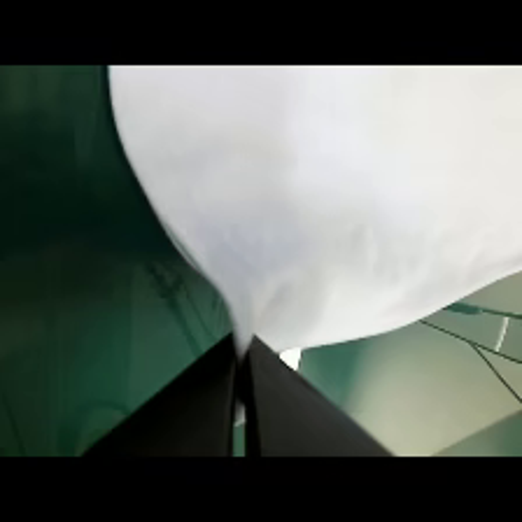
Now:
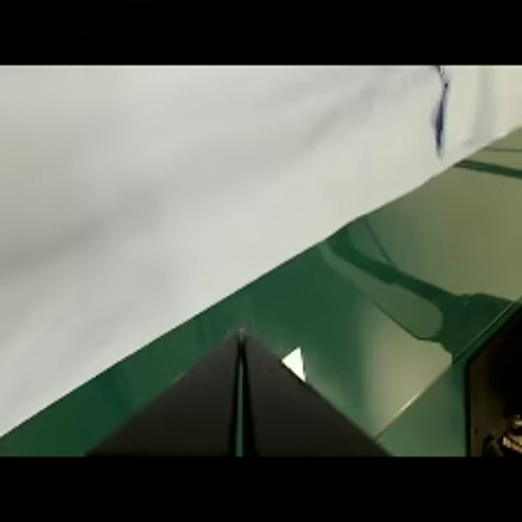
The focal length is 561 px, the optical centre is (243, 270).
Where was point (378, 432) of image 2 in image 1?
[510, 413]
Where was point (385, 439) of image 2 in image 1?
[512, 423]
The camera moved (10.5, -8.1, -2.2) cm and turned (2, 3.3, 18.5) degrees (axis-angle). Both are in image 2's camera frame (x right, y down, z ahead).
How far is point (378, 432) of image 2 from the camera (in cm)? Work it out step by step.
Same point in image 1: (510, 413)
Lens distortion: small
Corrected for the turn = (510, 413) rotated by (-2, -3.3, -18.5) degrees = (507, 344)
Disparity in x = 507 - 378 = 129 px
Pixels from centre = 507 - 243 = 264 px
Depth = (focal length * move right - pixels from centre * move ahead) / disparity = (561 * 10.5 - 264 * (-2.2)) / 129 = (5890.5 - (-580.8)) / 129 = 6471.3 / 129 = 50.2 cm
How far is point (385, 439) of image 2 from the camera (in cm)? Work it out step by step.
Same point in image 1: (512, 423)
Lens distortion: small
Corrected for the turn = (512, 423) rotated by (-2, -3.3, -18.5) degrees = (512, 353)
Disparity in x = 512 - 385 = 127 px
Pixels from centre = 512 - 243 = 269 px
Depth = (focal length * move right - pixels from centre * move ahead) / disparity = (561 * 10.5 - 269 * (-2.2)) / 127 = (5890.5 - (-591.8)) / 127 = 6482.3 / 127 = 51.0 cm
